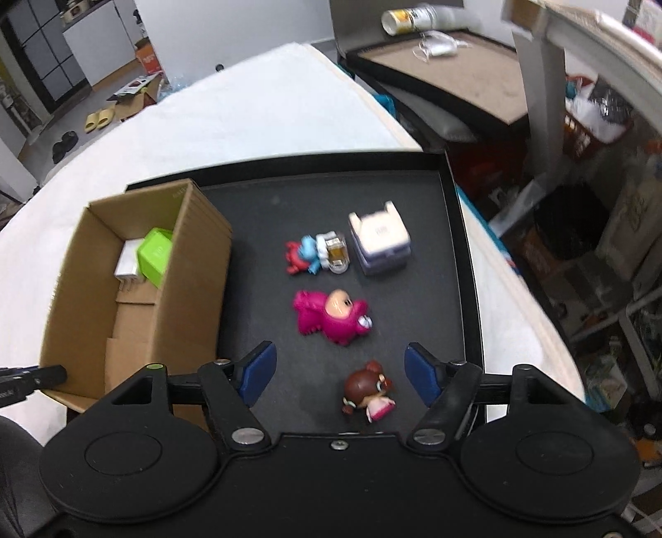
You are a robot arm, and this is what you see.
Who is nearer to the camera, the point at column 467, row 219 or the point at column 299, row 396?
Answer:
Looking at the point at column 467, row 219 and the point at column 299, row 396, what sits nearer the lens is the point at column 299, row 396.
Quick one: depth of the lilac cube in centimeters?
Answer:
The lilac cube appears at a camera distance of 25.4 cm.
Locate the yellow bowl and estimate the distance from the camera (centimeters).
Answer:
I don't see the yellow bowl anywhere in the frame.
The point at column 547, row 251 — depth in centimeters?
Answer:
From the lens, the point at column 547, row 251 is about 57.1 cm away.
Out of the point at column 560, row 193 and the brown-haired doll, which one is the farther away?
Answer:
As for the point at column 560, row 193 and the brown-haired doll, the farther away is the point at column 560, row 193.
